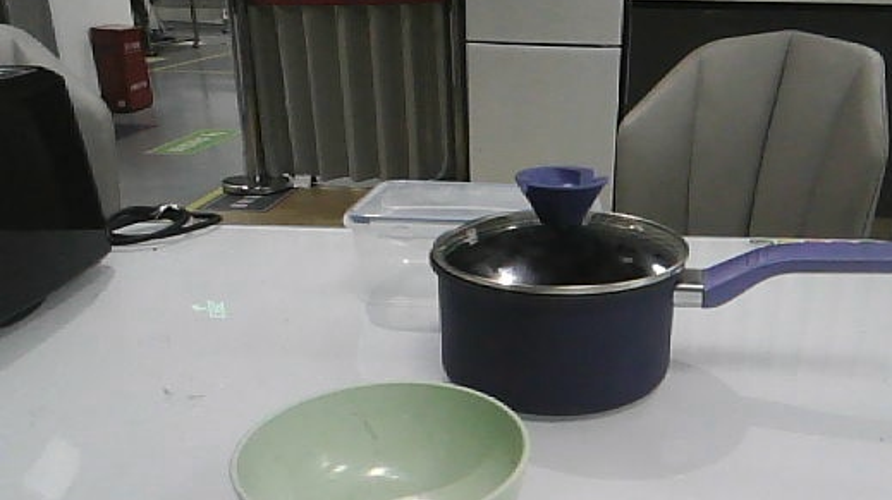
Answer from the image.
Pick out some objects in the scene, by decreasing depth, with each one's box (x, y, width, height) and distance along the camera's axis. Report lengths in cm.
1. gray chair: [614, 31, 275, 206], 152.1 cm
2. black cable: [107, 204, 115, 42], 89.7 cm
3. clear plastic container: [344, 180, 185, 152], 67.1 cm
4. dark blue pot: [437, 268, 238, 148], 52.1 cm

